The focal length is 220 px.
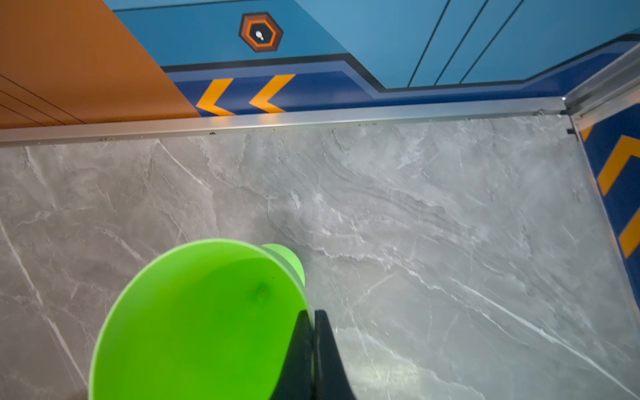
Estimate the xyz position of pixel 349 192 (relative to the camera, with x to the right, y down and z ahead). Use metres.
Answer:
(0.050, -0.002, 0.304)

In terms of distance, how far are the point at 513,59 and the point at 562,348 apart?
1.053ft

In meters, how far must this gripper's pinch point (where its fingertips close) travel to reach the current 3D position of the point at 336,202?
0.213

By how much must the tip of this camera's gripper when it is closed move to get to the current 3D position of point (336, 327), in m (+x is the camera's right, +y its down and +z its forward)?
(0.030, 0.098, 0.171)

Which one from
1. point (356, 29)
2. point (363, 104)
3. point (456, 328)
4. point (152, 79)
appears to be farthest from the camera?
point (363, 104)

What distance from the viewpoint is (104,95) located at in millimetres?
320

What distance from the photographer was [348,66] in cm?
28.5

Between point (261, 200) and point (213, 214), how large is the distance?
6.8 cm

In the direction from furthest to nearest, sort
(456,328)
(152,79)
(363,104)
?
1. (363,104)
2. (152,79)
3. (456,328)

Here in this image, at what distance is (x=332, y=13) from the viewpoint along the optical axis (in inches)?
8.79

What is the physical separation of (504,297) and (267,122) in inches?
14.80

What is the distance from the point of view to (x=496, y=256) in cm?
27.5

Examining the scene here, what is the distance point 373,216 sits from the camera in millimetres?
295

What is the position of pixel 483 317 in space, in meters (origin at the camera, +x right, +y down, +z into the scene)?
(0.199, 0.135, 0.260)

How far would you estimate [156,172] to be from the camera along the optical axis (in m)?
0.326

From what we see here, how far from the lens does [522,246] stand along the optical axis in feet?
0.907

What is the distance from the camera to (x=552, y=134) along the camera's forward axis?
1.014 ft

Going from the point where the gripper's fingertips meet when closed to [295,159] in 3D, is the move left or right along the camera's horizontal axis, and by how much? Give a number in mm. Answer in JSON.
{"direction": "left", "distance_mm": 23}

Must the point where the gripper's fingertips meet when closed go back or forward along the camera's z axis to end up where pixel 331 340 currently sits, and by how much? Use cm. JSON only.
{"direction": "back", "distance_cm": 1.8}

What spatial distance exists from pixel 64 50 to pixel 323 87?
0.302 metres

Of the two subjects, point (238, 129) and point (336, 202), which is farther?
point (238, 129)

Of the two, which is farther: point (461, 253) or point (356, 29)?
point (461, 253)

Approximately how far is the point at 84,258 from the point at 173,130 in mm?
201

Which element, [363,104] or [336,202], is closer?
[336,202]

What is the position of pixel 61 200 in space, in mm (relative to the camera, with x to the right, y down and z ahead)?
(-361, 10, 323)

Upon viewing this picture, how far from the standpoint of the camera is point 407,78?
307 mm

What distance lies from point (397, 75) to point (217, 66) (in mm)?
233
